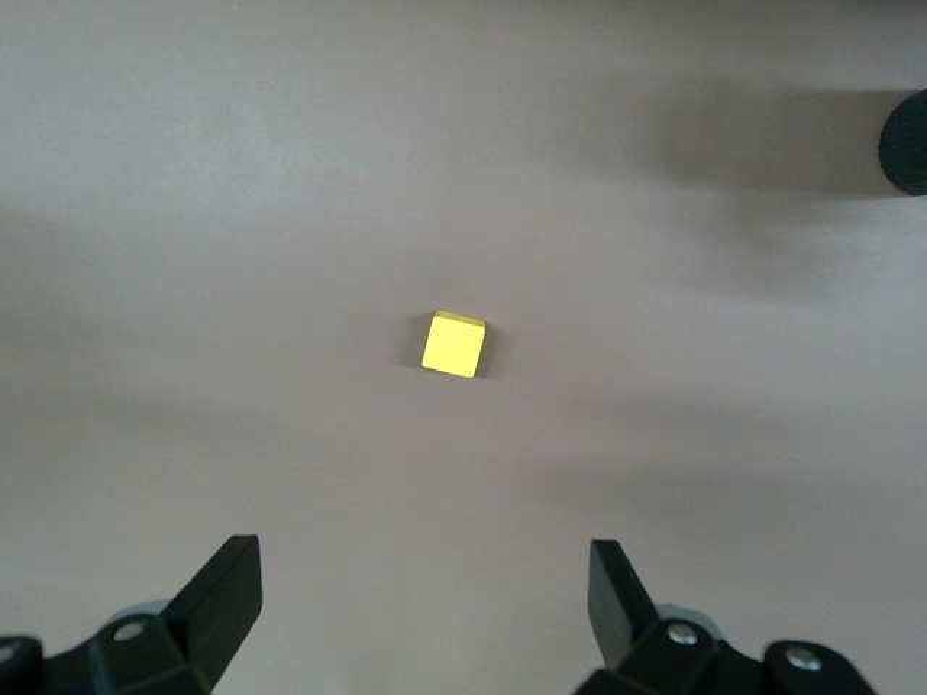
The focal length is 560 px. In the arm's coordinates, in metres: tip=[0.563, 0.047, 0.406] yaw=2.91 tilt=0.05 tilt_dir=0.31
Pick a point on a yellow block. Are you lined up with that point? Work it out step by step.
Yellow block: at (455, 336)
Going straight down, the gripper lands at: (468, 358)
Error right in the image: about -0.012 m
Error up in the image: about 0.021 m
Image right, in the arm's axes = (cos(yaw), sin(yaw)) = (cos(2.91), sin(2.91)) = (-0.973, 0.230)
Image up, in the arm's axes = (-sin(yaw), cos(yaw)) = (-0.230, -0.973)
Move = error right * image right + error up * image up = -0.012 * (-0.973, 0.230) + 0.021 * (-0.230, -0.973) = (0.007, -0.023) m
New position = tip + move = (0.563, 0.047) + (0.007, -0.023) = (0.570, 0.024) m
Length of the move = sqrt(0.007^2 + (-0.023)^2) = 0.024 m
Lined up (within 0.02 m)? 0.024 >= 0.02, so no
